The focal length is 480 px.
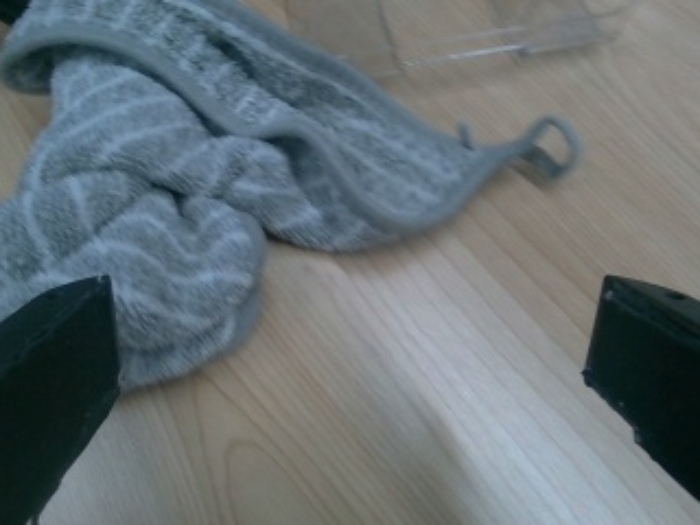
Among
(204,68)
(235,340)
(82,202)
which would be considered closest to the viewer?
(82,202)

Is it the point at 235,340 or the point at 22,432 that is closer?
the point at 22,432

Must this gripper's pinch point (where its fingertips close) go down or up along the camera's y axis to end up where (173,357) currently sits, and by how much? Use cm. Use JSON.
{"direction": "down", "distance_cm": 2.5}

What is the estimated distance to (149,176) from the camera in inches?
6.08

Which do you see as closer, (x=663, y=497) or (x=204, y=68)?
(x=663, y=497)

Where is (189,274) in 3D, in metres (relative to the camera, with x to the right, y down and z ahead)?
(-0.052, 0.004, 0.149)

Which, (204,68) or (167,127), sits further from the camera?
(204,68)

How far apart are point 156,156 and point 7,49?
0.278ft

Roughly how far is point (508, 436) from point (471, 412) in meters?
0.013

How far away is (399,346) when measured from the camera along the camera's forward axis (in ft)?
0.562

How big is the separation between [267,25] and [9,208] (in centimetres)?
12.3

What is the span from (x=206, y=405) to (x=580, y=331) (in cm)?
13.4

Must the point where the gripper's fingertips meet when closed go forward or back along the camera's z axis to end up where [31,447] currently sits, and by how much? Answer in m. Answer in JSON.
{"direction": "back", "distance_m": 0.053}

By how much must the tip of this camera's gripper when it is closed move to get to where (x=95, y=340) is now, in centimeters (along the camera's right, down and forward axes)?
(-4.1, 0.6, -3.8)

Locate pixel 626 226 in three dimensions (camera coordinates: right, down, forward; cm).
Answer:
(10.6, -1.4, 19.2)

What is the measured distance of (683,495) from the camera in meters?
0.153

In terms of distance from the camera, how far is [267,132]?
182 mm

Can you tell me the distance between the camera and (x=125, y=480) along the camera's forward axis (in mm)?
152

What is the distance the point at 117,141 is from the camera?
5.74 inches

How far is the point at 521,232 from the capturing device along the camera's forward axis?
7.50 inches

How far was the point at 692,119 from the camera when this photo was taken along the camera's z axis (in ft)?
0.701

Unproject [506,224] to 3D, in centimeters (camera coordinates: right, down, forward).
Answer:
(6.1, -1.5, 19.2)

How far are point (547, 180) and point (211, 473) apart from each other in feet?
0.558

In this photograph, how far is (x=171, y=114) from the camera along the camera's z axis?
6.71 inches

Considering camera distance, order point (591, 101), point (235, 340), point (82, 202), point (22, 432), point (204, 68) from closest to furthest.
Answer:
1. point (22, 432)
2. point (82, 202)
3. point (235, 340)
4. point (204, 68)
5. point (591, 101)

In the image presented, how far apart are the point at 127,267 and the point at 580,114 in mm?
195

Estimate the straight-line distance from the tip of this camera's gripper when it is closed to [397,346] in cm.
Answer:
6.5
